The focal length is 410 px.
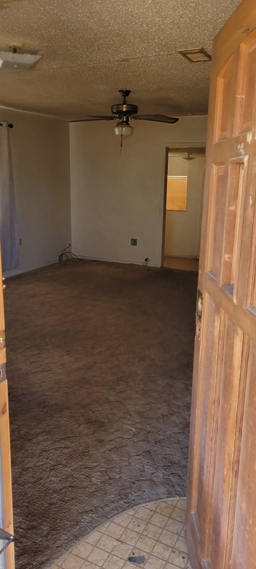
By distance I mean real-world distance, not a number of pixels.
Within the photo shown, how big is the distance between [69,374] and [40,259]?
3609 mm

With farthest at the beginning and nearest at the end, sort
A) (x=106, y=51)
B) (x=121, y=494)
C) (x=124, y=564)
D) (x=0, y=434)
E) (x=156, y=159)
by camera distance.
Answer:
1. (x=156, y=159)
2. (x=106, y=51)
3. (x=121, y=494)
4. (x=124, y=564)
5. (x=0, y=434)

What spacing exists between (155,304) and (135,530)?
3.06m

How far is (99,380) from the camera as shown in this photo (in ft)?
9.40

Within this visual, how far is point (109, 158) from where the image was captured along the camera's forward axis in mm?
6426

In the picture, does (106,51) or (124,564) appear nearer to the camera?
(124,564)

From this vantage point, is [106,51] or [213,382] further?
[106,51]

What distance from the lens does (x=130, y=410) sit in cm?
251

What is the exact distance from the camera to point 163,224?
20.6ft

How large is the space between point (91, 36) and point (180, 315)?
2721 mm

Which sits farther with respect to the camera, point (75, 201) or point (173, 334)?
point (75, 201)

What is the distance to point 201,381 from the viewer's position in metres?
1.35

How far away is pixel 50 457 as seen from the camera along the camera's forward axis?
2074 mm

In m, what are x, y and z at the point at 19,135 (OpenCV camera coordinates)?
(-1.45, -1.98, 5.45)

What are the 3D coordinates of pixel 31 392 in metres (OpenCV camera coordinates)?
(-0.64, 0.71, 2.69)

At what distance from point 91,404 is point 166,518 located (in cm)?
96

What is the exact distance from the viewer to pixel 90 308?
14.5 feet

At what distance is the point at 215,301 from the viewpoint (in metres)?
1.18

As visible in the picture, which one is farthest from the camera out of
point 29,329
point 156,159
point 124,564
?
point 156,159

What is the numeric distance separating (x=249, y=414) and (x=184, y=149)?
22.1 feet

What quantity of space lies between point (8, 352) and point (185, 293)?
2505 mm

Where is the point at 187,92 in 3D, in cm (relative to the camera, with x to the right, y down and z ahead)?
(57, -185, 395)

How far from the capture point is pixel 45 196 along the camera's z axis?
20.2 feet
